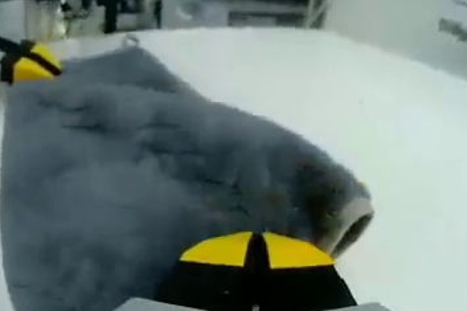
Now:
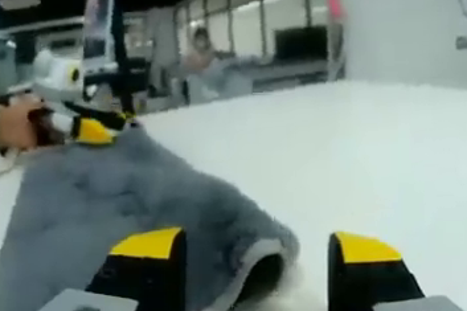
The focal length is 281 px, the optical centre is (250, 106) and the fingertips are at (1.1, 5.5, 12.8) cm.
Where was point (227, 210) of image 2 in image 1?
[302, 158]
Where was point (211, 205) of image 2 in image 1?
[279, 154]
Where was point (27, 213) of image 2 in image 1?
[23, 148]
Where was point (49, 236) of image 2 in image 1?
[63, 185]
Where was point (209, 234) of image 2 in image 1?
[284, 188]
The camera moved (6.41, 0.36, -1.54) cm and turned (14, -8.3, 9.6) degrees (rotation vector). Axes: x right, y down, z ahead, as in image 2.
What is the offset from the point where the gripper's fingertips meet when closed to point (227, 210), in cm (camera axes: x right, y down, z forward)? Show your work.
Same point in image 1: (302, 158)
Lens distortion: small
Corrected for the turn = (302, 158) rotated by (-14, 8.3, -9.6) degrees = (367, 223)
Parallax in x = 367 - 227 = 140 px
Pixels from centre = 367 - 250 = 117 px
Depth = (focal length × move right - pixels from centre × move ahead) / parallax = (281 × 6.41 - 117 × (-1.54)) / 140 = (1801.21 - (-180.18)) / 140 = 1981.39 / 140 = 14.2 cm
Right of the camera ≈ -1.2 cm
Down from the camera ≈ 5.5 cm
Offset = (right, down, depth) - fingertips = (-1.2, 5.5, 14.2) - (1.1, 5.5, 12.8) = (-2.3, 0.0, 1.4) cm
If I closed now, would that point be between the fingertips? maybe
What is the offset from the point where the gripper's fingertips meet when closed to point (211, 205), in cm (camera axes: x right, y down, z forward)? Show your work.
Same point in image 1: (279, 154)
Lens distortion: small
Corrected for the turn = (279, 154) rotated by (-14, 8.3, -9.6) degrees = (340, 222)
Parallax in x = 340 - 211 = 129 px
Pixels from centre = 340 - 250 = 90 px
Depth = (focal length × move right - pixels from centre × move ahead) / parallax = (281 × 6.41 - 90 × (-1.54)) / 129 = (1801.21 - (-138.6)) / 129 = 1939.81 / 129 = 15.0 cm
Right of the camera ≈ -2.2 cm
Down from the camera ≈ 5.6 cm
Offset = (right, down, depth) - fingertips = (-2.2, 5.6, 15.0) - (1.1, 5.5, 12.8) = (-3.3, 0.1, 2.2) cm
If I closed now, would that point be between the fingertips? no
